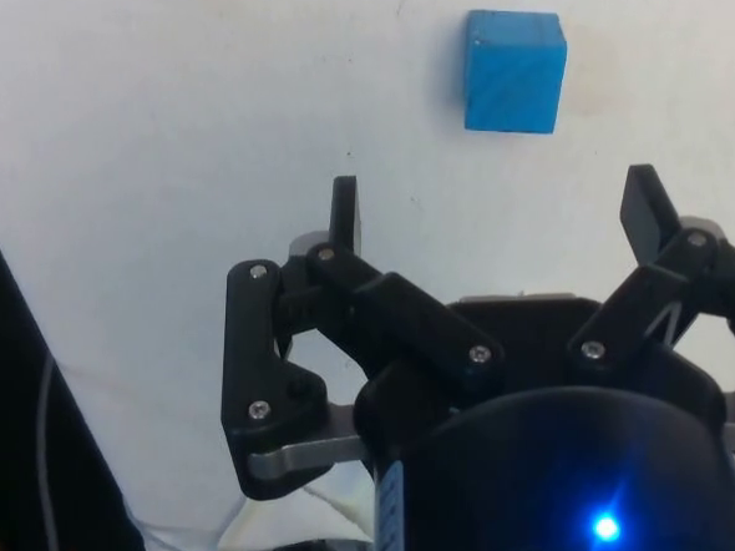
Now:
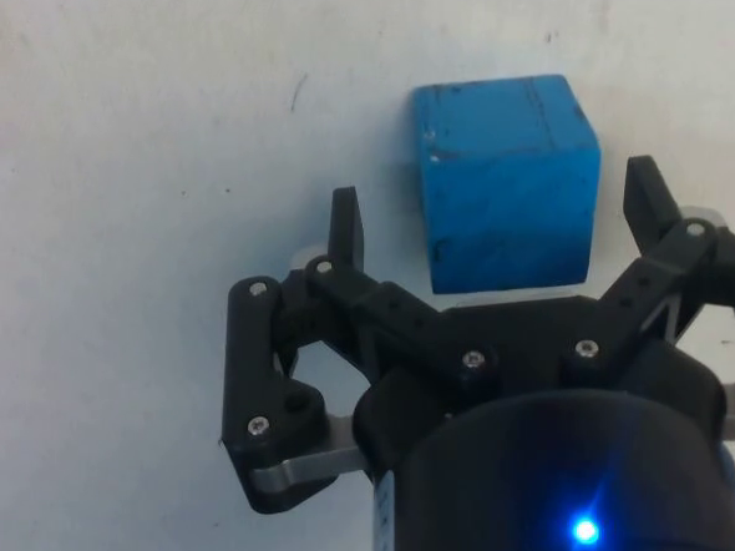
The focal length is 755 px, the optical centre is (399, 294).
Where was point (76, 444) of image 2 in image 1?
[215, 230]
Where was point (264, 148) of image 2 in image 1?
[376, 37]
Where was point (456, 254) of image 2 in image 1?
[481, 103]
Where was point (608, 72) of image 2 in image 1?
[583, 16]
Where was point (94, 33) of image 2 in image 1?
out of view
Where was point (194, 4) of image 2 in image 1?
out of view
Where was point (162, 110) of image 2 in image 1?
[322, 5]
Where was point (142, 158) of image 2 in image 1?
[304, 34]
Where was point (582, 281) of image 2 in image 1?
[550, 131]
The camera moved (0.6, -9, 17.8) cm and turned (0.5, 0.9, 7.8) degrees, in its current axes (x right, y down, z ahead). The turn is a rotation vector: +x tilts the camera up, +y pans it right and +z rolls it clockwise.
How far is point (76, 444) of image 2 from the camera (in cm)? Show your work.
Match in image 1: (215, 230)
Lens distortion: small
With the camera's turn undone = (215, 230) rotated by (-0.5, -0.9, -7.8) degrees = (196, 263)
Shift in y = 263 - 444 = -181 px
Pixels from centre = 263 - 294 = -31 px
Depth = (focal length × move down - pixels from centre × move ahead) / shift = (755 × (-9) - (-31) × 17.8) / (-181) = (-6795 - (-551.8)) / (-181) = -6243.2 / (-181) = 34.5 cm
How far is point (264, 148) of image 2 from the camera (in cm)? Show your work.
Match in image 1: (376, 37)
Lens distortion: small
With the camera's turn undone = (376, 37) rotated by (-0.5, -0.9, -7.8) degrees = (330, 50)
Shift in y = 50 - 148 = -98 px
Pixels from centre = 50 - 294 = -244 px
Depth = (focal length × move down - pixels from centre × move ahead) / shift = (755 × (-9) - (-244) × 17.8) / (-98) = (-6795 - (-4343.2)) / (-98) = -2451.8 / (-98) = 25.0 cm
